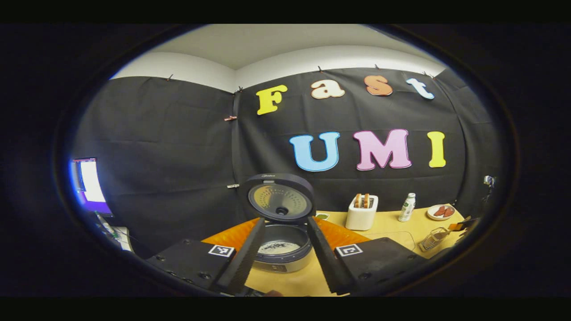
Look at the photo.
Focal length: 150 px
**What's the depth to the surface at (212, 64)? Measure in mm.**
Approximately 1025 mm

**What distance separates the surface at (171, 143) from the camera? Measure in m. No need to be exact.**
Approximately 0.76 m

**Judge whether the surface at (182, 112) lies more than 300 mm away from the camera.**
Yes

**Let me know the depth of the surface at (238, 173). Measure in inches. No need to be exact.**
Approximately 49 in

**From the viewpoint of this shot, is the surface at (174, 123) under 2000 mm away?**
Yes

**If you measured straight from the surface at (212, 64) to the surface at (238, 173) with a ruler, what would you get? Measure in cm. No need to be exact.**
Approximately 138 cm

